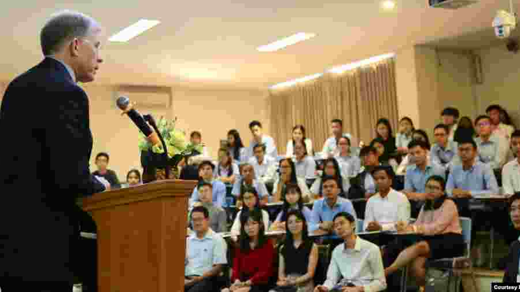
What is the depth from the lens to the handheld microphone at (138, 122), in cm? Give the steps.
Edges: (118, 97), (160, 144)
Physical size across the view: about 16.3 cm
Size in the image = sqrt((160 - 118)^2 + (144 - 97)^2) = 63 px
Focal length: about 630 px
Depth = focal length * physical size / size in the image = 630 * 16.3 / 63 = 163.0 cm
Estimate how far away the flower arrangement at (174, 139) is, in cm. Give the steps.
Edges: (139, 138), (203, 146)
Physical size across the view: about 19.2 cm
Size in the image = sqrt((203 - 139)^2 + (146 - 138)^2) = 64 px
Depth = focal length * physical size / size in the image = 630 * 19.2 / 64 = 189.0 cm
